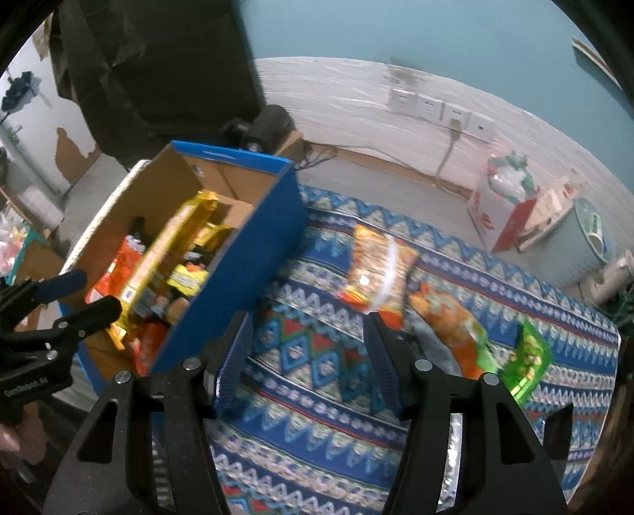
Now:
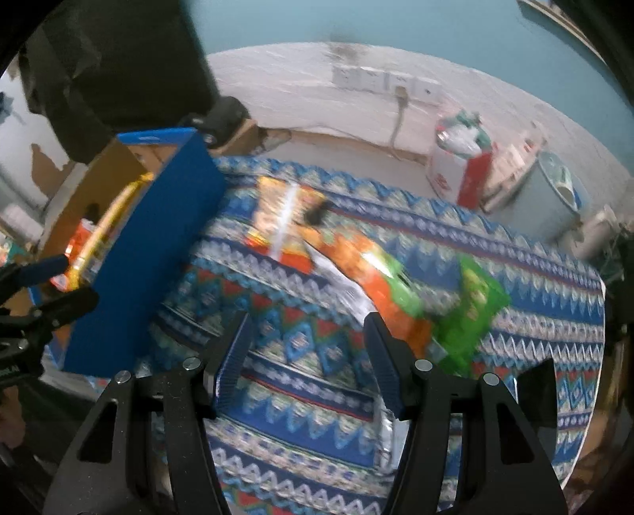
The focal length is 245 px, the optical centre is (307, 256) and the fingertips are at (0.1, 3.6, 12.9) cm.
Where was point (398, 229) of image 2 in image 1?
[474, 290]
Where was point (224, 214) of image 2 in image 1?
[309, 257]
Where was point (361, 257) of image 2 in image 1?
[459, 327]
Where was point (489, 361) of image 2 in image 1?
[527, 406]
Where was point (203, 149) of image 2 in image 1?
[293, 182]
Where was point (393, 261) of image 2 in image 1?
[482, 330]
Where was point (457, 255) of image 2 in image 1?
[516, 315]
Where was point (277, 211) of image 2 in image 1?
[380, 270]
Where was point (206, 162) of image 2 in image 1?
[294, 196]
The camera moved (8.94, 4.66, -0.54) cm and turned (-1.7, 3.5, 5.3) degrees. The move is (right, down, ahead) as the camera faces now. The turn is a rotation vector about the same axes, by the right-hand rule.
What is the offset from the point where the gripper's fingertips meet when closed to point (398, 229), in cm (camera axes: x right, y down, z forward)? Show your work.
In image 1: (474, 290)
Lens distortion: too large to triangulate
Depth by eye ≈ 26.9 cm
Right of the camera ≈ 10.5 cm
Down from the camera ≈ -3.1 cm
From the fingertips = (right, down, depth) − fingertips = (10.5, -3.1, 26.9) − (0.1, 3.6, 12.9) = (10.4, -6.7, 14.0) cm
Between the fingers? no
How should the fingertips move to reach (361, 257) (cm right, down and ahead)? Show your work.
In image 1: (459, 327)
Lens distortion: too large to triangulate
Depth by eye ≈ 20.7 cm
Right of the camera = (x − centre x) × depth / focal length = (361 − 307) × 20.7 / 245 = 4.6 cm
Down from the camera = (y − centre y) × depth / focal length = (257 − 256) × 20.7 / 245 = 0.1 cm
From the fingertips = (right, down, depth) − fingertips = (4.6, 0.1, 20.7) − (0.1, 3.6, 12.9) = (4.5, -3.5, 7.8) cm
Between the fingers? no
